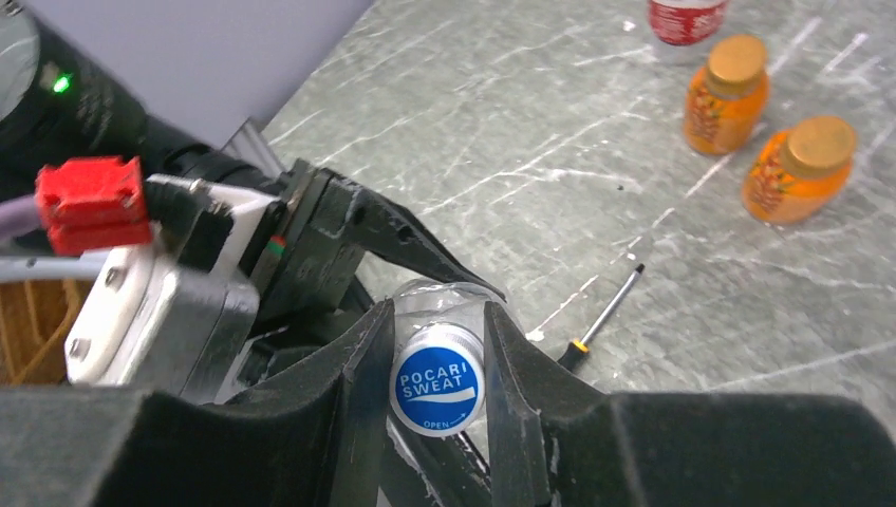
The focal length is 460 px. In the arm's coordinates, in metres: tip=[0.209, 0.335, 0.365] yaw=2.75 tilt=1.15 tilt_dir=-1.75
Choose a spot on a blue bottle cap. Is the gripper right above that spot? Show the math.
Blue bottle cap: pixel (436, 388)
Going straight down, the gripper lands at: (599, 343)
Gap right in the image ≈ 0.004 m
Gap up in the image ≈ -0.024 m
Image right, in the arm's axes = (cos(yaw), sin(yaw)) = (cos(2.75), sin(2.75)) = (-0.924, 0.382)
Image up, in the arm's axes = (-sin(yaw), cos(yaw)) = (-0.382, -0.924)
Move = gap right × image right + gap up × image up = 0.004 × (-0.924, 0.382) + (-0.024) × (-0.382, -0.924) = (0.005, 0.024) m
Goal = tip + move = (0.209, 0.335) + (0.005, 0.024) = (0.214, 0.359) m
Distance to move = √(0.005² + 0.024²) = 0.025 m
Lined up (within 0.02 m)? 0.025 ≥ 0.02, so no
